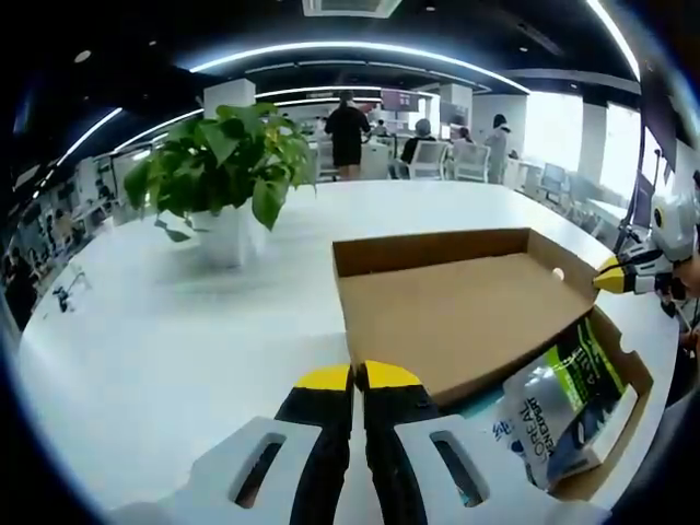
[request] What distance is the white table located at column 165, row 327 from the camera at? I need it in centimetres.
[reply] Approximately 26.0 centimetres.
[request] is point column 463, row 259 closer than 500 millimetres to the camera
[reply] yes
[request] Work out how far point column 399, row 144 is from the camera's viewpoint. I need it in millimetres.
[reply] Roughly 2909 millimetres from the viewpoint.
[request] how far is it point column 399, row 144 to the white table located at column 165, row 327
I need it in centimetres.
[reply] I'd say 327.8 centimetres.
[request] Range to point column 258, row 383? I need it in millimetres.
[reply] That's 213 millimetres.
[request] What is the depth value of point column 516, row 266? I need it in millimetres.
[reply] I'd say 246 millimetres.
